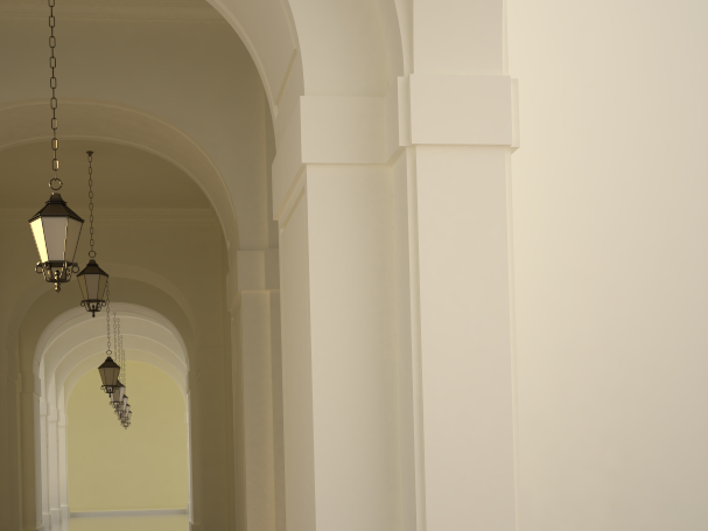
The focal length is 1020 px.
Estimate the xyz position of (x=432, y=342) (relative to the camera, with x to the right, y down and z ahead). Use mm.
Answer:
(466, 461, 6195)

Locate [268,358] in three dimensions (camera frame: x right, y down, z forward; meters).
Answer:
(-0.90, 0.98, 10.90)

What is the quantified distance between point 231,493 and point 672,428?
35.9 feet

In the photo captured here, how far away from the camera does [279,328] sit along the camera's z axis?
1089cm

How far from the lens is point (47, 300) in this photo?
23.2m

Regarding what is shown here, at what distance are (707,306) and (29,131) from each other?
755 cm

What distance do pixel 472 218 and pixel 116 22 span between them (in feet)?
20.6

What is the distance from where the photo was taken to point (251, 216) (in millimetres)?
11176

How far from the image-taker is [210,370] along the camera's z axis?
19197mm

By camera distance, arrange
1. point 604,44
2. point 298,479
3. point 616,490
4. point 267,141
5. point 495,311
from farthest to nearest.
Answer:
point 267,141 → point 604,44 → point 616,490 → point 298,479 → point 495,311

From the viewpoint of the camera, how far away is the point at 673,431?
8.32 meters

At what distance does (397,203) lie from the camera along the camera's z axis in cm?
663

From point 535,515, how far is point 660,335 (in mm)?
1767

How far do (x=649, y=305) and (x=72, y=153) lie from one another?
1025 centimetres

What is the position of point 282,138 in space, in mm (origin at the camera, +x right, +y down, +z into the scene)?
(-512, -882, 7497)

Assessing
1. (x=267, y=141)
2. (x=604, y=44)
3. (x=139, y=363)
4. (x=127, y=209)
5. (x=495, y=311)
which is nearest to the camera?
(x=495, y=311)

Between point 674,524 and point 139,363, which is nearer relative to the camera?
point 674,524

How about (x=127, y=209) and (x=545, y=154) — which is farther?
(x=127, y=209)

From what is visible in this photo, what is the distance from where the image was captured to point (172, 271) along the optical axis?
19417 mm

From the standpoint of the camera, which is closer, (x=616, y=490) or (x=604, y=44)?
(x=616, y=490)

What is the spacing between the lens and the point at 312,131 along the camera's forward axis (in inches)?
263

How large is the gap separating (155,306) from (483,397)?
1831 centimetres

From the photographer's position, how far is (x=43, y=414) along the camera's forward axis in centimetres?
3129
